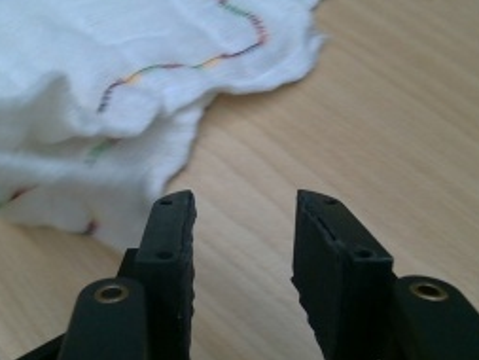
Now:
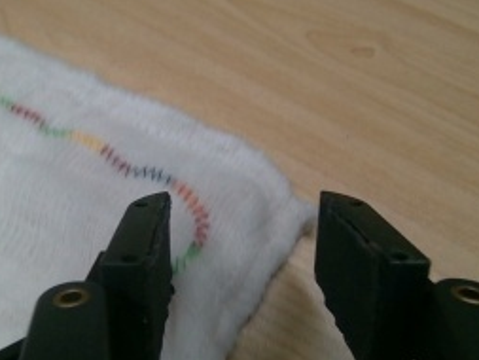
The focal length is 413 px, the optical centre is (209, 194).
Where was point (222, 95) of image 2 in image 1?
[335, 4]
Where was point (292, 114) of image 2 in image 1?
[377, 21]
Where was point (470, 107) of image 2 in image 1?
out of view
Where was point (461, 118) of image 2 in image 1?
out of view
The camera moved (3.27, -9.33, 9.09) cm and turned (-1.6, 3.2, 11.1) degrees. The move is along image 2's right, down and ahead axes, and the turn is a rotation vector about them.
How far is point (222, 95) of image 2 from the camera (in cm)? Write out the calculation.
In image 1: (335, 4)
Lens distortion: small
Without the rotation = (335, 4) rotated by (1.6, -3.2, -11.1) degrees = (272, -26)
Parallax in y = -26 - 95 = -121 px
Pixels from centre = -26 - 194 = -220 px
Depth = (focal length * move down - pixels from centre * move ahead) / parallax = (413 * (-9.33) - (-220) * 9.09) / (-121) = (-3853.29 - (-1999.8)) / (-121) = -1853.49 / (-121) = 15.3 cm
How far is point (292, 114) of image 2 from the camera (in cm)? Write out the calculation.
In image 1: (377, 21)
Lens distortion: small
Without the rotation = (377, 21) rotated by (1.6, -3.2, -11.1) degrees = (316, -16)
Parallax in y = -16 - 114 = -130 px
Pixels from centre = -16 - 194 = -210 px
Depth = (focal length * move down - pixels from centre * move ahead) / parallax = (413 * (-9.33) - (-210) * 9.09) / (-130) = (-3853.29 - (-1908.9)) / (-130) = -1944.39 / (-130) = 15.0 cm
